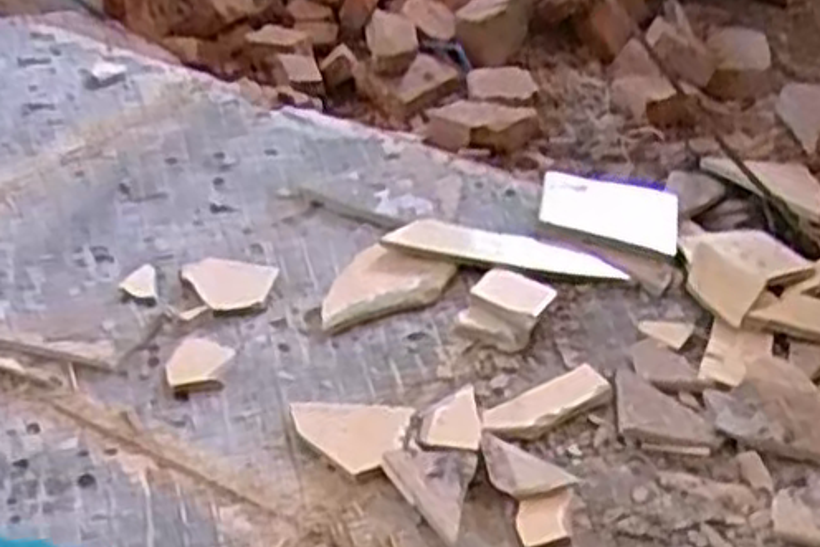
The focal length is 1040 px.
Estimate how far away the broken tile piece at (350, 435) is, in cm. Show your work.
Edges: (290, 414), (412, 417)
True size ~ 9.0 cm
Size in the image = sqrt((412 - 290)**2 + (417 - 414)**2) = 122 px
Depth = focal length * true size / size in the image = 1040 * 9.0 / 122 = 76.7 cm
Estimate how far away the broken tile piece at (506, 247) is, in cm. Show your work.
Edges: (389, 231), (630, 277)
True size ~ 22.0 cm
Size in the image = sqrt((630 - 389)**2 + (277 - 231)**2) = 245 px
Depth = focal length * true size / size in the image = 1040 * 22.0 / 245 = 93.4 cm
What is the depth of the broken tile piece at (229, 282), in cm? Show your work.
Edges: (180, 274), (275, 283)
True size ~ 8.3 cm
Size in the image = sqrt((275 - 180)**2 + (283 - 274)**2) = 95 px
Depth = focal length * true size / size in the image = 1040 * 8.3 / 95 = 90.9 cm
